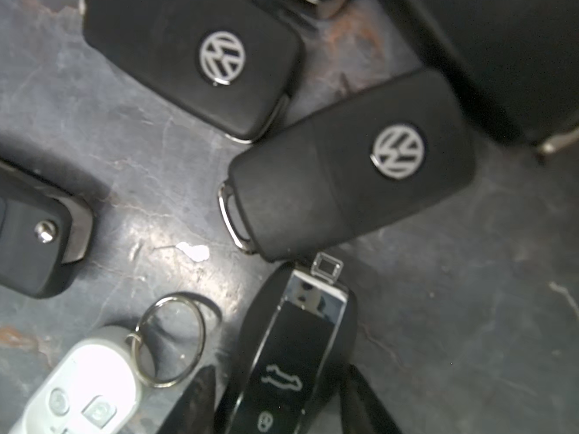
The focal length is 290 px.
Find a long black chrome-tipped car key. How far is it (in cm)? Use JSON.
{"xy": [378, 156], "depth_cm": 7.4}
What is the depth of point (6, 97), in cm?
10.5
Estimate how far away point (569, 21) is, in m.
0.067
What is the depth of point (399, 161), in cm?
7.3
